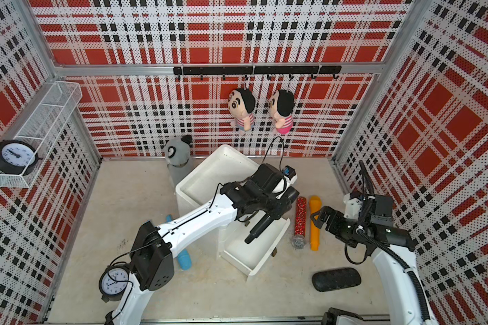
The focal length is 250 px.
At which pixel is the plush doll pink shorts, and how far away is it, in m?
(281, 103), 0.956 m
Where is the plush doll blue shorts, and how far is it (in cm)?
(241, 102), 93.0 cm
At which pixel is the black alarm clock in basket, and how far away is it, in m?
(16, 157), 0.650 m
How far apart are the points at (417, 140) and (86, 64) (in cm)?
114.7
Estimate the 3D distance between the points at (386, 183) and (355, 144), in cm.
26.4
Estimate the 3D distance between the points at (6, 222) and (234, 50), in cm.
89.0
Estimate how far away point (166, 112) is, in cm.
109.7
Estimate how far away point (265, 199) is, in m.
0.669
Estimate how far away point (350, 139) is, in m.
1.144
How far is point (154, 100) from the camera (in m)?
1.043
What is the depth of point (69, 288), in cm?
83.8
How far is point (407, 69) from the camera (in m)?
0.842
